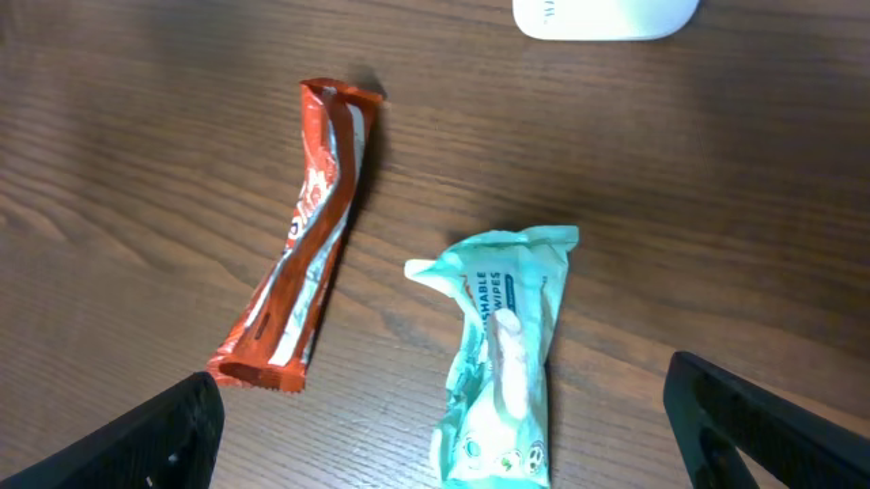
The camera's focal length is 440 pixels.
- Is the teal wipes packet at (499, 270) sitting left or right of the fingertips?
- right
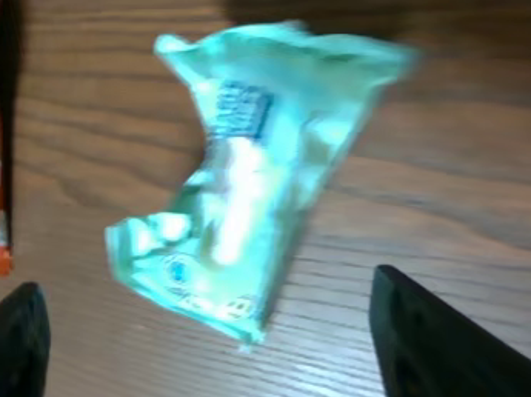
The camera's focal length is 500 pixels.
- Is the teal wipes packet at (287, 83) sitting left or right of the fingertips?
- right
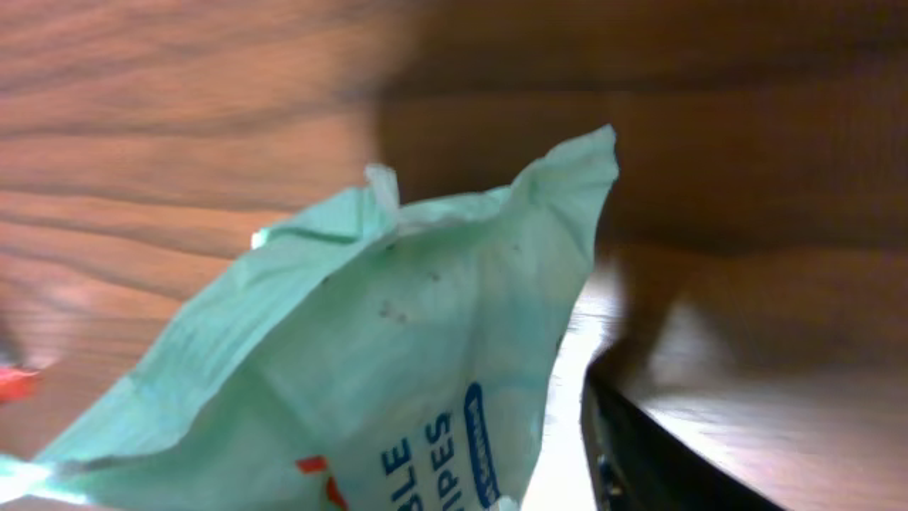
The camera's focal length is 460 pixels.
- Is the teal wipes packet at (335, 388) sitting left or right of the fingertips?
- left
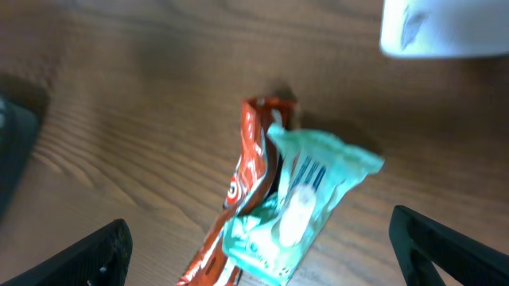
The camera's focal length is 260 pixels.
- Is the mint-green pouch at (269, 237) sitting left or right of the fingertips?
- right
